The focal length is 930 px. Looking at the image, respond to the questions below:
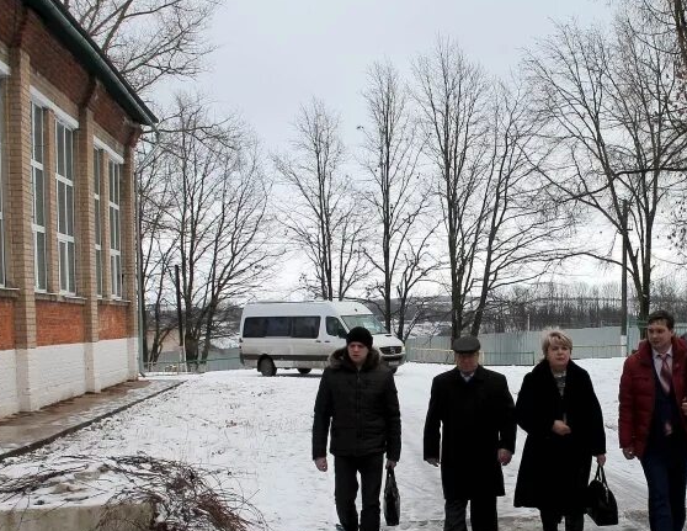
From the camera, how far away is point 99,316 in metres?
19.1

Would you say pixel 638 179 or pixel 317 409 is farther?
pixel 638 179

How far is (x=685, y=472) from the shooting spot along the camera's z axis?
20.2ft

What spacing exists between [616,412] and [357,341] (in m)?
11.8

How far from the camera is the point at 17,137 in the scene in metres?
13.9

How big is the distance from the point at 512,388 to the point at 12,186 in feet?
40.0

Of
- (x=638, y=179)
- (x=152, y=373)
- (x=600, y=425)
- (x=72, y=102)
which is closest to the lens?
(x=600, y=425)

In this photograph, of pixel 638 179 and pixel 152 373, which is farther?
pixel 638 179

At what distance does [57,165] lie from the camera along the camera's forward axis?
1685 cm

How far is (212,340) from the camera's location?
60500 millimetres

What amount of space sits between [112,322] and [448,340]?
30379 millimetres

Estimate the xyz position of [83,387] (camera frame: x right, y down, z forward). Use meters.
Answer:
(-4.89, 2.29, 17.64)

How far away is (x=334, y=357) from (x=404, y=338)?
144 ft

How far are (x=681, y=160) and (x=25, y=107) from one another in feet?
46.3

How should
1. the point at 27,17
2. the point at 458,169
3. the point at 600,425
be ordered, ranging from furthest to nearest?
the point at 458,169, the point at 27,17, the point at 600,425

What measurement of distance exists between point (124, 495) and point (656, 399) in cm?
377

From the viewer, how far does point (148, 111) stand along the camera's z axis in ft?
72.3

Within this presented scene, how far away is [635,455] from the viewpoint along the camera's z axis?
622cm

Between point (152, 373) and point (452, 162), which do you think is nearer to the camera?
point (152, 373)

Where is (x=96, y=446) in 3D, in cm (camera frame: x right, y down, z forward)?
(-293, 215, 1116)

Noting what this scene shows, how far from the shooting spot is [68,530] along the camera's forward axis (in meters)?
6.50

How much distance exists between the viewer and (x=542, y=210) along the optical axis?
31.1 metres

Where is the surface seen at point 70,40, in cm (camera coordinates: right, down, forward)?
(-461, -381, 1582)
